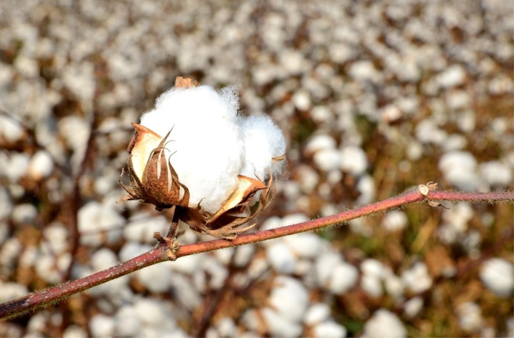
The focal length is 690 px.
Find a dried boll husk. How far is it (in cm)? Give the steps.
Location: (177, 194)
Edge pixels: (129, 155), (252, 217)
Apparent size = √((252 - 129)² + (217 - 155)²) = 138 px
True size ≈ 5.6 cm
Depth = focal length · true size / apparent size = 690 · 5.6 / 138 = 28.0 cm
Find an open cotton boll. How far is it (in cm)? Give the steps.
Location: (200, 140)
Edge pixels: (185, 89), (220, 207)
Apparent size = √((220 - 185)² + (207 - 89)²) = 123 px
True size ≈ 5.0 cm
Depth = focal length · true size / apparent size = 690 · 5.0 / 123 = 28.0 cm
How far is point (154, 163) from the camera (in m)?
0.27
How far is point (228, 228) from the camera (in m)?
0.28
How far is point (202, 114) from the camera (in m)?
0.28
